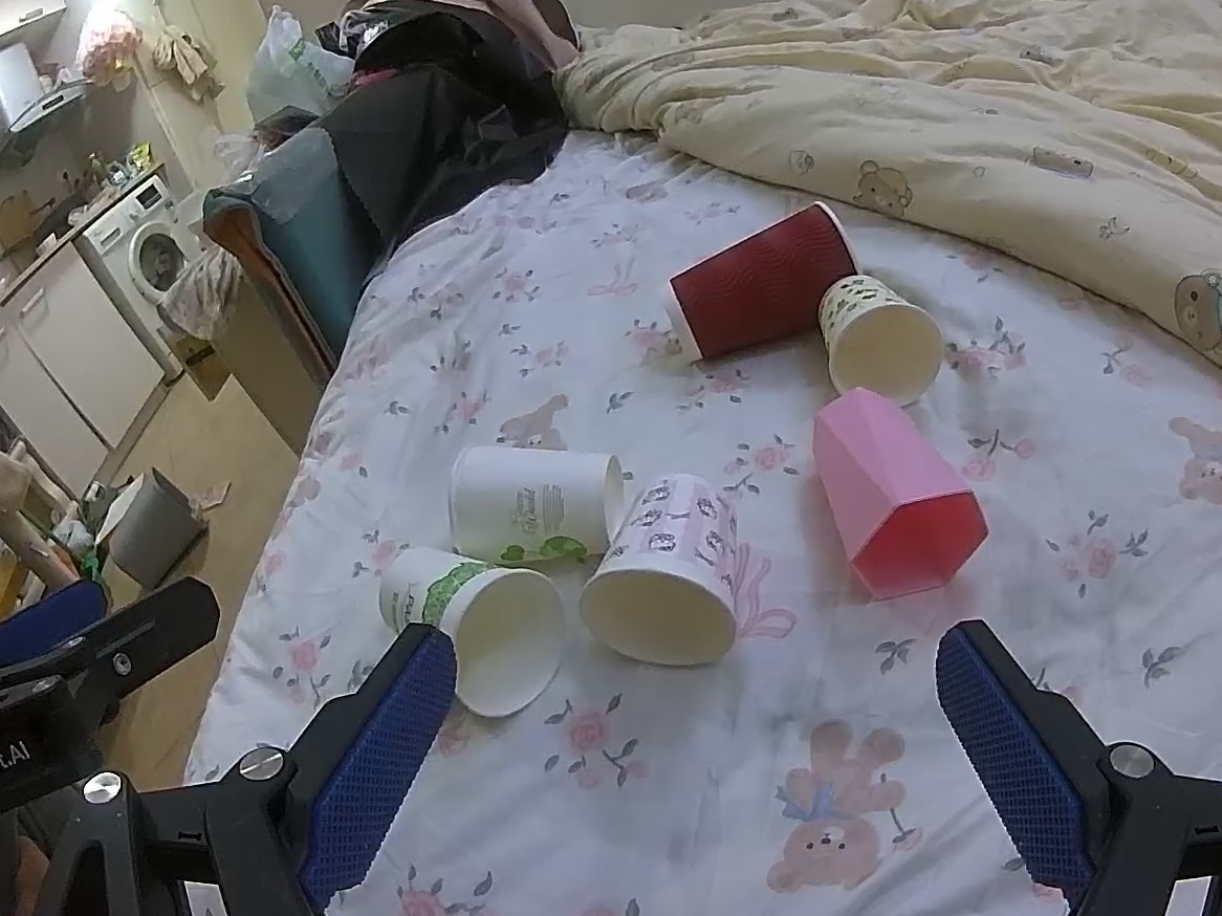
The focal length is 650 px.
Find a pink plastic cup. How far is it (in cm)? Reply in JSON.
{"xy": [895, 495], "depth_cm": 25.9}
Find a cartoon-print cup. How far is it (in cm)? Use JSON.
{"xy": [664, 568], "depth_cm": 25.7}
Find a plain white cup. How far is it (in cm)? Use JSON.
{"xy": [533, 505], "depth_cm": 31.4}
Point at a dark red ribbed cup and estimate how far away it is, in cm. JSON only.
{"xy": [764, 280], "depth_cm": 41.4}
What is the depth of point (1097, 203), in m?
0.358
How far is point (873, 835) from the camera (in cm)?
21.2
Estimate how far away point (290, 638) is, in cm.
33.6
